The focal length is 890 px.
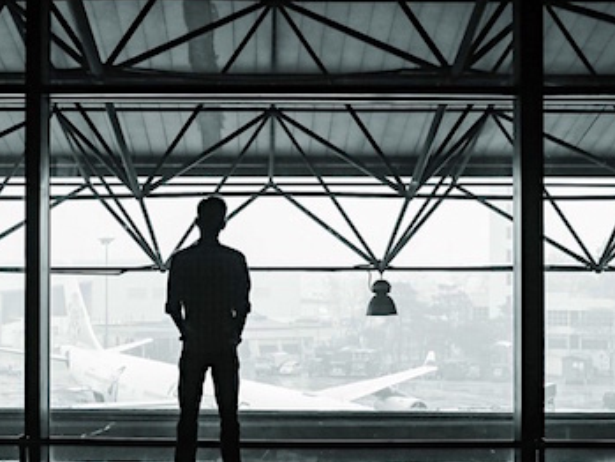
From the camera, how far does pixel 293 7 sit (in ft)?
26.1

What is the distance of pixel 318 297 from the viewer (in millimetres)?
24530

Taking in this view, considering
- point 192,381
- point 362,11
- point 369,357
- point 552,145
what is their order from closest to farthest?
point 192,381
point 362,11
point 552,145
point 369,357

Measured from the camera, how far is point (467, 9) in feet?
28.5

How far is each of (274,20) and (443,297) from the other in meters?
17.7

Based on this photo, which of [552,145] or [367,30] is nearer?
[367,30]

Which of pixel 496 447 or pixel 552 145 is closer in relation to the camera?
pixel 496 447

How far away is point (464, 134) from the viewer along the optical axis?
11.3m

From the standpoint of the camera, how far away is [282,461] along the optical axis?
13.2 metres

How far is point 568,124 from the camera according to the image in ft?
39.5

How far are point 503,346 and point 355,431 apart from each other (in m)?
12.9

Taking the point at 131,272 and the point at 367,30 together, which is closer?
the point at 367,30

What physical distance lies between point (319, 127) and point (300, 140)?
657mm

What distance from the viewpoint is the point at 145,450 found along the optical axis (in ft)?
39.6

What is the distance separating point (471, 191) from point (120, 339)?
14.5 m

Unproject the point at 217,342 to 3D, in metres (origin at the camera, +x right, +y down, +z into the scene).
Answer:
(-0.51, 0.63, 5.00)

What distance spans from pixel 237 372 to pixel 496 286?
20443 millimetres

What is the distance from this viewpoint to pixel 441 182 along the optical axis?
11.5 meters

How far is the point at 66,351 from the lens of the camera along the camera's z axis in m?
29.1

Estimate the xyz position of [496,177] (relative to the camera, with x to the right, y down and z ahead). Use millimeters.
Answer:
(2847, -811, 13638)

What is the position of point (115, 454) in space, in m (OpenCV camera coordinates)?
(-2.90, 3.37, 13.24)

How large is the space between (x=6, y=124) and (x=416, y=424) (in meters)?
7.29

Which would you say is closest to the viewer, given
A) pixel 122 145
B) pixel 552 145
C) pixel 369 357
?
pixel 122 145
